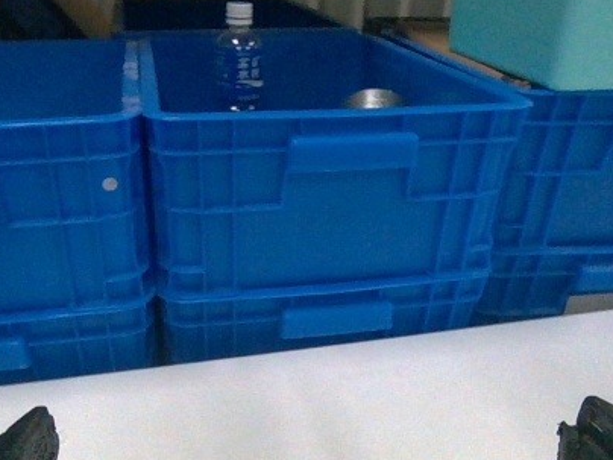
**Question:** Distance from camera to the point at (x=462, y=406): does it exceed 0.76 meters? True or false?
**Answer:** False

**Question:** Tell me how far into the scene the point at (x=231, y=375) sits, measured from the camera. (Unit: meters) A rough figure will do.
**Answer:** Around 0.51 meters.

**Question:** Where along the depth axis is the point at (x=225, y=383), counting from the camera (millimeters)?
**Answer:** It's roughly 498 millimeters from the lens.

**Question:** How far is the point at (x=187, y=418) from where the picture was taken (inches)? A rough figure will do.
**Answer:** About 18 inches.

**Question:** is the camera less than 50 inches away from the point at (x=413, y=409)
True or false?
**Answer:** True

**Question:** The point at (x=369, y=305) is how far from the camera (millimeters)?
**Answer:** Maybe 557 millimeters.

